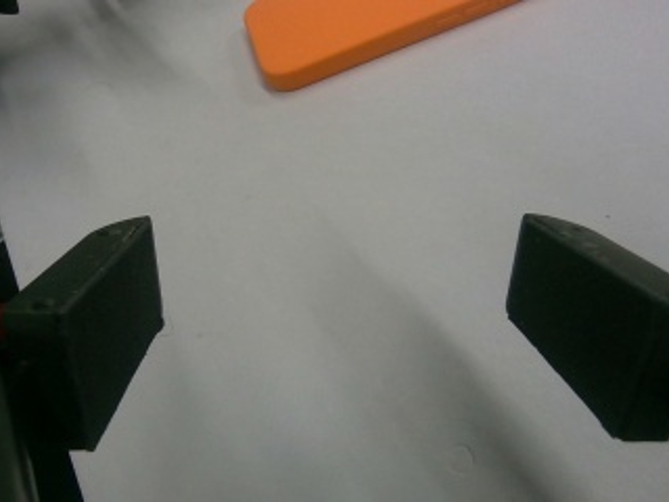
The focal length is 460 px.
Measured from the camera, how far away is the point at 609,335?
0.078m

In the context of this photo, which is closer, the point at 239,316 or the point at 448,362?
the point at 448,362

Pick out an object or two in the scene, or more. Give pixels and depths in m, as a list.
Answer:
- case [362, 34]: 0.213 m

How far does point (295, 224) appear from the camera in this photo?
0.178 m

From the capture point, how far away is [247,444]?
0.450 ft

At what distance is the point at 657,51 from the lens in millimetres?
187

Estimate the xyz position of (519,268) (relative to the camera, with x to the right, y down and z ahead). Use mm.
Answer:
(40, 4, 101)

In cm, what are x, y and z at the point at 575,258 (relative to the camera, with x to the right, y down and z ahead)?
(4.3, 0.1, 8.4)

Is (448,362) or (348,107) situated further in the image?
(348,107)

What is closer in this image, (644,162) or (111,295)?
(111,295)

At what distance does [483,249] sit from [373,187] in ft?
0.160

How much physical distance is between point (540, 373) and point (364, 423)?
0.052 meters

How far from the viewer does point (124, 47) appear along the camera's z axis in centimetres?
28.1

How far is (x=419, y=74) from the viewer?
0.682ft

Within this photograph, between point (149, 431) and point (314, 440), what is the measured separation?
5.6 cm

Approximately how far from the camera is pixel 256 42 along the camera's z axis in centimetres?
22.9

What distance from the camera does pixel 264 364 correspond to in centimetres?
15.0

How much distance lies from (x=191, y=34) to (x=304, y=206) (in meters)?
0.163
